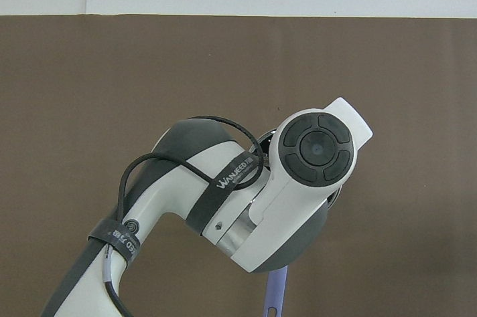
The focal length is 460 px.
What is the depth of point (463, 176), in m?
0.890
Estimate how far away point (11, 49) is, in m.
0.922
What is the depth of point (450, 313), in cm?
85.6
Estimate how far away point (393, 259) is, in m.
0.865
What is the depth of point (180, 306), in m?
0.852
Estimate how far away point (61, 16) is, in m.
0.930
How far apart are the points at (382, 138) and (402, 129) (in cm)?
4.4
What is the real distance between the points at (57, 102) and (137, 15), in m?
0.236
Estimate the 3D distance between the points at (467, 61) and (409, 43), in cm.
12.2
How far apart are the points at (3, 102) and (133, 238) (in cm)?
66.7
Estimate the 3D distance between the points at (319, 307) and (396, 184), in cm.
27.7
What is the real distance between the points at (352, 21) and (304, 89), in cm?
17.8
